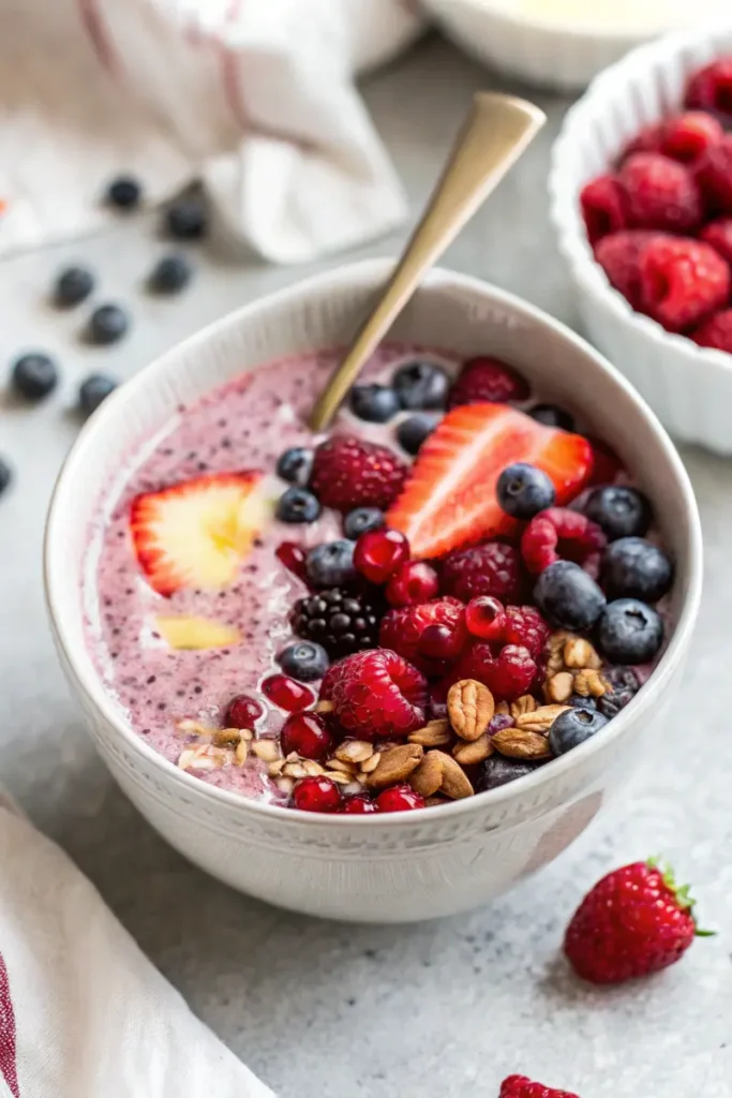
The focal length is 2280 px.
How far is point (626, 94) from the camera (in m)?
0.628
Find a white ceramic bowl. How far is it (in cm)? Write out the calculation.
Location: (385, 842)
Opposite edges: (363, 919), (379, 261)
Size in pixels = sqrt((379 - 363)^2 + (919 - 261)^2) = 658 px
Real size: about 13.8 cm
Distance = focal length * real size / size in pixels = 2280 * 13.8 / 658 = 47.8 cm
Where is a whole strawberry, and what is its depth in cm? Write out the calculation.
Location: (630, 924)
Opposite edges: (570, 964), (687, 887)
Size in pixels = sqrt((687 - 570)^2 + (964 - 887)^2) = 140 px
Real size: about 3.0 cm
Distance = focal length * real size / size in pixels = 2280 * 3.0 / 140 = 48.9 cm
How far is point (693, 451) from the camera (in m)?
0.597
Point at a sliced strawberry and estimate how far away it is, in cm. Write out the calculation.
Location: (474, 473)
Opposite edges: (389, 523), (566, 431)
Size in pixels = sqrt((566 - 389)^2 + (523 - 431)^2) = 199 px
Real size: about 4.5 cm
Distance = focal length * real size / size in pixels = 2280 * 4.5 / 199 = 51.6 cm
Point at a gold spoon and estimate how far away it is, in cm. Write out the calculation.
Location: (443, 223)
Opposite edges: (314, 427), (518, 101)
Size in pixels = sqrt((518 - 314)^2 + (427 - 101)^2) = 385 px
Real size: about 9.1 cm
Distance = focal length * real size / size in pixels = 2280 * 9.1 / 385 = 53.9 cm
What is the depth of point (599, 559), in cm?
49.7
